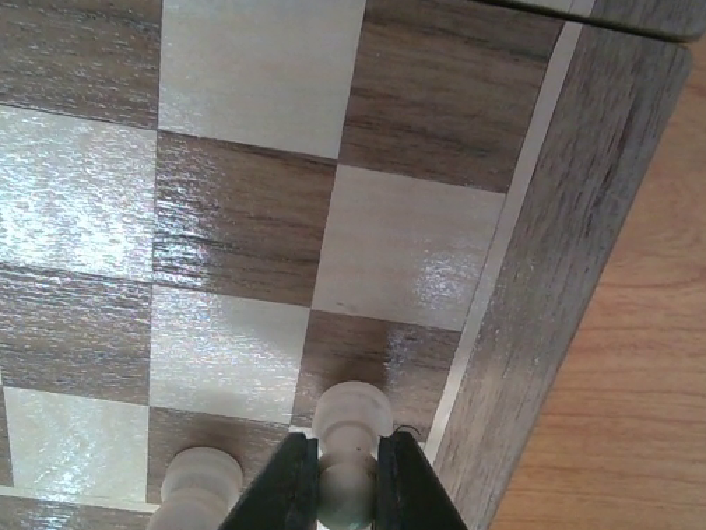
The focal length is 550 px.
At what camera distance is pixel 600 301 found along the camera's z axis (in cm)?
13.8

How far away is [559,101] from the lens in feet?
0.30

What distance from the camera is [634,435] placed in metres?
0.16

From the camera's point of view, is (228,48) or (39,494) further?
(39,494)

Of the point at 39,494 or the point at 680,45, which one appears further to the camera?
the point at 39,494

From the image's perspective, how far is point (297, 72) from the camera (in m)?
0.09

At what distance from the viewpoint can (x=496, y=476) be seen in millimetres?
128

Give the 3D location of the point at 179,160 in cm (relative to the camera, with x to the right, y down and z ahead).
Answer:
(-3.0, -1.8, 9.4)

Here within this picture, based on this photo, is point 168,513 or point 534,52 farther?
point 168,513

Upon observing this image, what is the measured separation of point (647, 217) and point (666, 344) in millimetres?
38

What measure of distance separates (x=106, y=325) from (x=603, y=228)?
3.83 inches

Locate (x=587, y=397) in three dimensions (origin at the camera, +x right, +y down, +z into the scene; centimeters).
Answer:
(6.5, 3.7, 15.1)

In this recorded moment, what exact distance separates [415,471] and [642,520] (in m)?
0.14

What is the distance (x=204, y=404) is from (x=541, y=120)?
0.286ft

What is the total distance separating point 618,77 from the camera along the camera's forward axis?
0.09 metres

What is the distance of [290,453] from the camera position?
7.8 centimetres

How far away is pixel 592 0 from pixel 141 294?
0.09 m

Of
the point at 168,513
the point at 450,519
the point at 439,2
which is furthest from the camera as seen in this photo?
the point at 168,513

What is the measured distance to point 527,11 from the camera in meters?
0.09

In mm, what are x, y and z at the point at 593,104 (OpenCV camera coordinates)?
(40, -27, 92)

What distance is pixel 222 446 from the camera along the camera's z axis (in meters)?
0.12

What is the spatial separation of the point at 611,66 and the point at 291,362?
0.08 meters

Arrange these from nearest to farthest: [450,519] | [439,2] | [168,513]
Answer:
[450,519] → [439,2] → [168,513]
